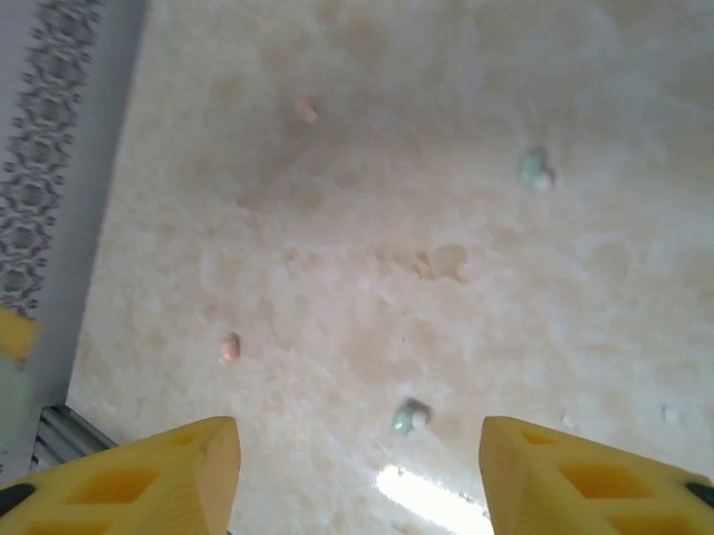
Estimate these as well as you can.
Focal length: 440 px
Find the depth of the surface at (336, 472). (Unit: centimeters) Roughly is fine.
35 centimeters
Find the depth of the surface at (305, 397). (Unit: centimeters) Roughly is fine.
37 centimeters
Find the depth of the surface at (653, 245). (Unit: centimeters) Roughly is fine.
25 centimeters
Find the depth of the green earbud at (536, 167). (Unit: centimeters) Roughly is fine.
29 centimeters
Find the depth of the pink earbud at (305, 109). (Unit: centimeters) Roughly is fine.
40 centimeters
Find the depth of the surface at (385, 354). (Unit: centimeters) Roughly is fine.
33 centimeters
